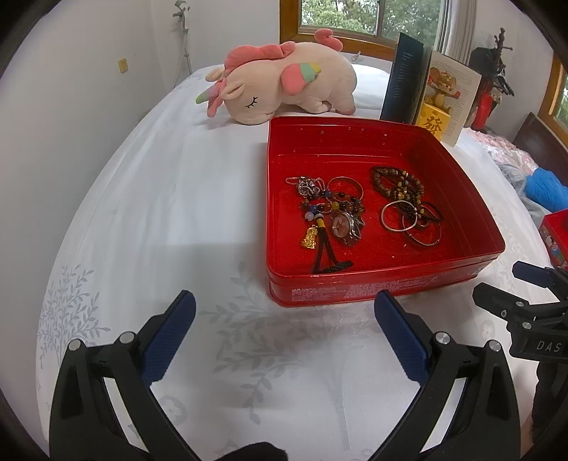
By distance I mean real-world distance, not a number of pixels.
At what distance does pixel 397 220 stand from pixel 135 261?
0.322m

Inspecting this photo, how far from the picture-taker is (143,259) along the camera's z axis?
0.218 metres

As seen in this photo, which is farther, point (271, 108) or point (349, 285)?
point (271, 108)

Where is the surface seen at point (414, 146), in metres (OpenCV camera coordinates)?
(0.211, -0.141, 0.289)

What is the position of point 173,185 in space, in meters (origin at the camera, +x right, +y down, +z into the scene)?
(-0.165, -0.070, 0.286)

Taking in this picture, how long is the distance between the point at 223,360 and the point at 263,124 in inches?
15.14

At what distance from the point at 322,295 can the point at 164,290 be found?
158mm

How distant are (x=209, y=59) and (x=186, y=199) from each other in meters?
1.650

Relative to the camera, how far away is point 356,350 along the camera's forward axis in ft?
0.534

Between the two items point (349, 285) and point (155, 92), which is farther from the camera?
point (155, 92)

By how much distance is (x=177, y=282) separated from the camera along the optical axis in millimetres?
202

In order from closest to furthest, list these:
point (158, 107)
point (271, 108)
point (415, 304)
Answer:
point (415, 304), point (271, 108), point (158, 107)

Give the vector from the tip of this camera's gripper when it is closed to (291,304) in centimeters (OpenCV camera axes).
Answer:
(0.6, 2.6, 4.9)

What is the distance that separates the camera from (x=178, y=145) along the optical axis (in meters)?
0.350

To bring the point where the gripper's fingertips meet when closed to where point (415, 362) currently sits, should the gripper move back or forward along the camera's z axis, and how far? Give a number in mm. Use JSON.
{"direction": "back", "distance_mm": 69}

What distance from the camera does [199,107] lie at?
455 millimetres

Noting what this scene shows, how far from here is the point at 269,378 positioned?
0.496 feet

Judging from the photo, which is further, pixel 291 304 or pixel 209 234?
pixel 209 234

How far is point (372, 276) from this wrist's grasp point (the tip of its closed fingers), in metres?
0.061

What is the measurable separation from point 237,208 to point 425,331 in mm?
230

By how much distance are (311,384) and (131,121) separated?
5.203 feet

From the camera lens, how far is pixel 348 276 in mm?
136

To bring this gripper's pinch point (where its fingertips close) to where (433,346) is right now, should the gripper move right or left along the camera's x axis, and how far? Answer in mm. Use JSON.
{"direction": "right", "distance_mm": 56}

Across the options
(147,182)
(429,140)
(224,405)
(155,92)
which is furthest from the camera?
(155,92)

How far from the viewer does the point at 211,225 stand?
0.796 ft

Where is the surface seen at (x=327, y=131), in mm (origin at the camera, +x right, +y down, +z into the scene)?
(61, -145, 282)

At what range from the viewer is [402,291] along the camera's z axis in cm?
17.5
